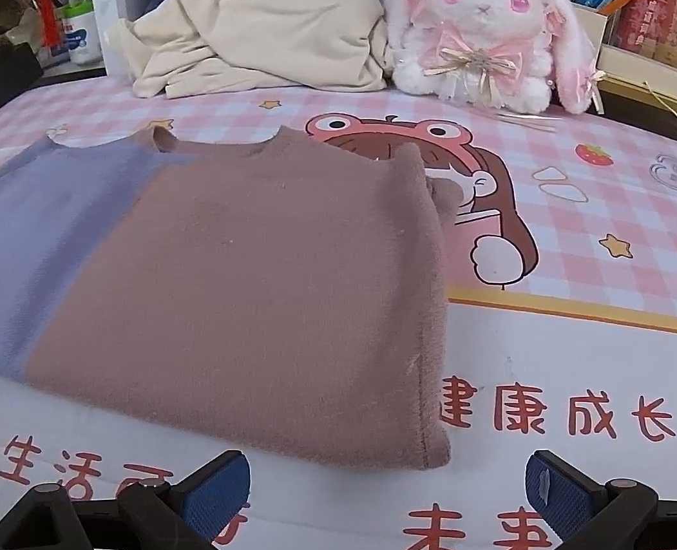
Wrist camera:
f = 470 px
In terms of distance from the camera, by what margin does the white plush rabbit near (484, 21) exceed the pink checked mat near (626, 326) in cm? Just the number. 14.1
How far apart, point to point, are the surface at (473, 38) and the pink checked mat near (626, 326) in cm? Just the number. 30.0
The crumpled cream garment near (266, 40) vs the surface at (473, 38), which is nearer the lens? surface at (473, 38)
